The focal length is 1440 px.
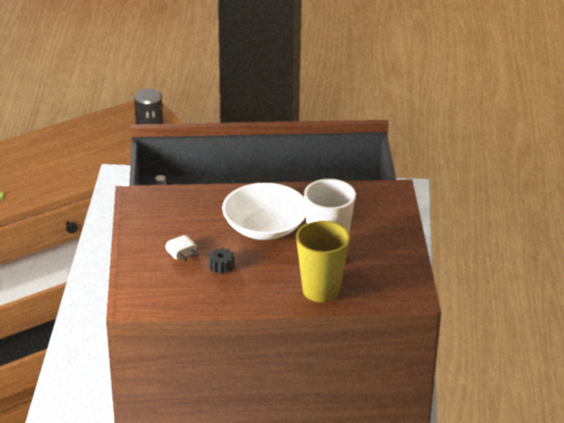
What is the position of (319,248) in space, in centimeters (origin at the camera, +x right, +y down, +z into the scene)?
(5.2, 5.0, 198.0)

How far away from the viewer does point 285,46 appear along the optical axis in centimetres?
387.6

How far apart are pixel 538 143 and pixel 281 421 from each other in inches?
100.98

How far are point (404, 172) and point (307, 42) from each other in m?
0.823

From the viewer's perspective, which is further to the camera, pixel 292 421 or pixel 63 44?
pixel 63 44

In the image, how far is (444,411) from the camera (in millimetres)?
3486

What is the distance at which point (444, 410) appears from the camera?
348.9 centimetres

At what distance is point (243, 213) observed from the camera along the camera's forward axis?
211.8cm

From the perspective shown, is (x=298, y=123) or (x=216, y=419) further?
(x=298, y=123)

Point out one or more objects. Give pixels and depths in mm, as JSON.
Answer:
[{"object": "gear", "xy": [221, 261], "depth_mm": 2007}, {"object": "bowl", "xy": [264, 211], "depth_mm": 2130}]

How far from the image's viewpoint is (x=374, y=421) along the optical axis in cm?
206.6

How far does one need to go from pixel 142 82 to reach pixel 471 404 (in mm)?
1756

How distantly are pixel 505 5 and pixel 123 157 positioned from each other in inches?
86.82

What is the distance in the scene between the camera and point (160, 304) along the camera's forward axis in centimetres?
196.2

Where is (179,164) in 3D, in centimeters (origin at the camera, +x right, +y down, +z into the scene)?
(-17.0, -7.8, 237.6)

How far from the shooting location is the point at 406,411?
6.750 ft

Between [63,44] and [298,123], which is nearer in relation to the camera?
[298,123]

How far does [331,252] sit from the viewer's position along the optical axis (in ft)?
6.254
